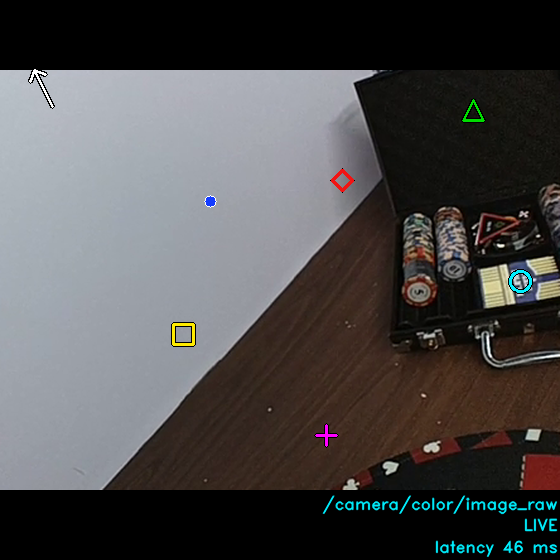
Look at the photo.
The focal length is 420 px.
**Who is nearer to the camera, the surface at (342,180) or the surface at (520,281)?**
the surface at (520,281)

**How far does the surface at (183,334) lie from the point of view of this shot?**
553 mm

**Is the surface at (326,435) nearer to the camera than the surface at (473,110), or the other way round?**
the surface at (326,435)

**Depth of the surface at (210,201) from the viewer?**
549 mm

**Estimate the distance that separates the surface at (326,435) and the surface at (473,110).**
454 mm

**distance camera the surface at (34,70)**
382 mm

